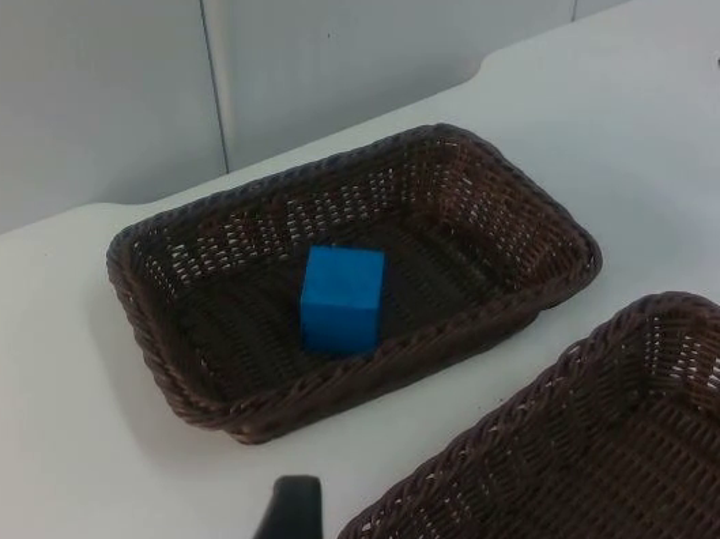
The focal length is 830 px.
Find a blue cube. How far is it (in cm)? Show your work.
Location: (340, 301)
Opposite edges: (337, 352), (345, 248)
Size in pixels = √((345 - 337)² + (352 - 248)²) = 104 px
Real size ≈ 6.9 cm
Distance from the camera = focal length × real size / size in pixels = 830 × 6.9 / 104 = 55.1 cm
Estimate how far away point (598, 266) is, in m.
0.526
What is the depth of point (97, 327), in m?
0.609
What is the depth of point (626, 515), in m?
0.468
